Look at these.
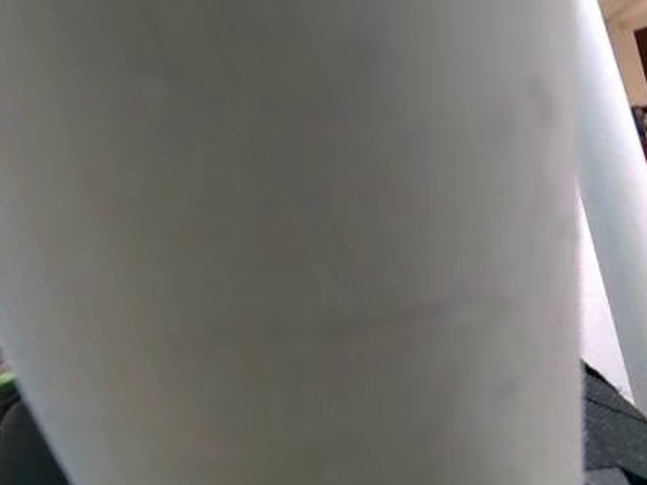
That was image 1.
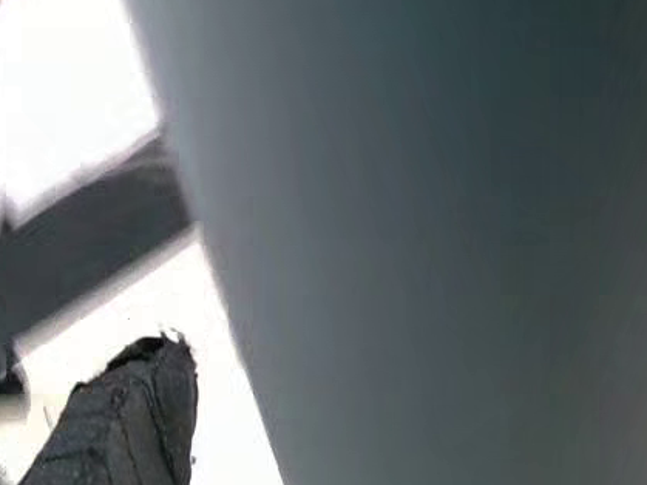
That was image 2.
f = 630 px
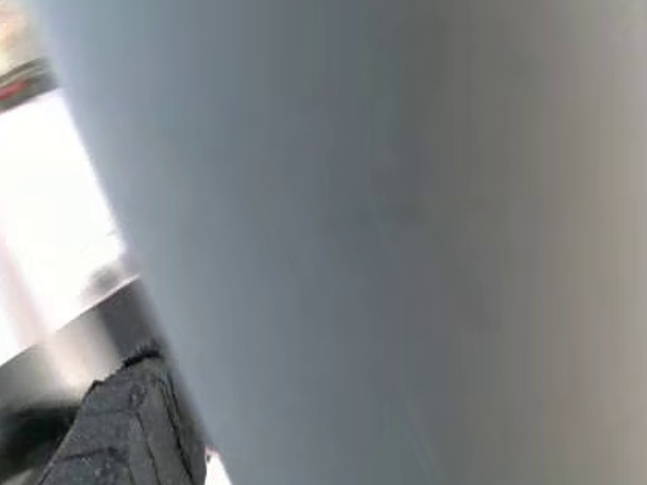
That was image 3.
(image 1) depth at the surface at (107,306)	5 centimeters
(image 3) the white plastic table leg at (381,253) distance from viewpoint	4 centimeters
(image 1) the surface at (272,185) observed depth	4 centimeters
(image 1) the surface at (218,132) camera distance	4 centimeters
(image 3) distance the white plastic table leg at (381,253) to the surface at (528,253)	1 centimeter
